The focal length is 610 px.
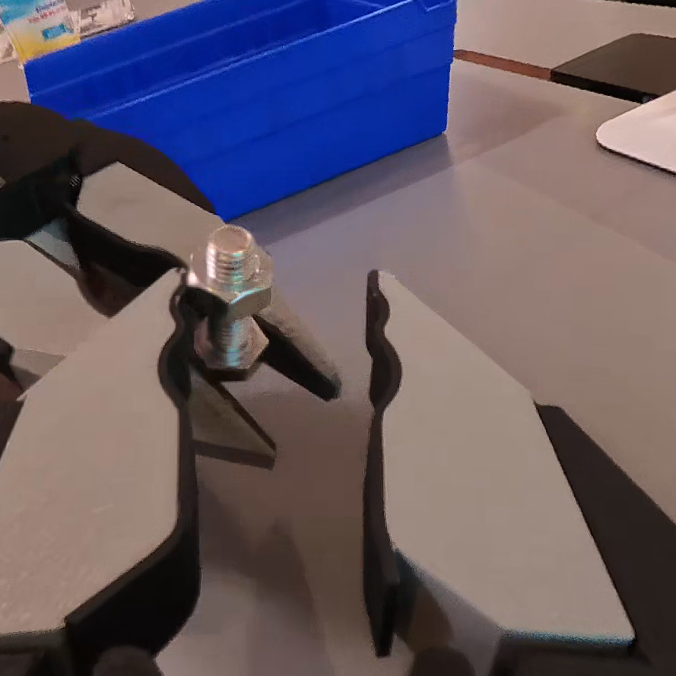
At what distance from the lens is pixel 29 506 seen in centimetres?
7.2

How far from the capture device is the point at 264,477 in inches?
10.11

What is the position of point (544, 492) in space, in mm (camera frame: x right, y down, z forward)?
(26, 20, 82)

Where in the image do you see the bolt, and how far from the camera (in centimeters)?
[230,299], 12.0 centimeters

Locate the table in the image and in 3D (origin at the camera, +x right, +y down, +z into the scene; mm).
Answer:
(658,395), at (126, 23, 260)

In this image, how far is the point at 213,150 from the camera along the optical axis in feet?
1.264

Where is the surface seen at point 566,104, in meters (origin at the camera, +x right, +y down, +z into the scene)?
(0.168, -0.176, 0.482)

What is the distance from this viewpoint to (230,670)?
0.653ft

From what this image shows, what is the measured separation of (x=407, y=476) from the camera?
0.269 ft

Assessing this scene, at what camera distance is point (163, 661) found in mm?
204

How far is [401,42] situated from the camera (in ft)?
1.337

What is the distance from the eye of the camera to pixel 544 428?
0.092m
